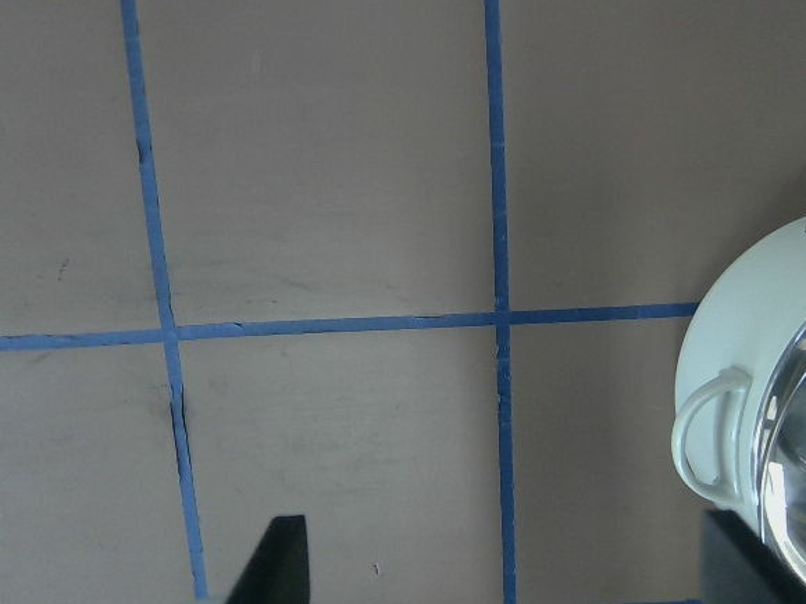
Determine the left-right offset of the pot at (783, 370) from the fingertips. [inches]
Right 6 inches.
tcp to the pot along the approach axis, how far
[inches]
7 inches.
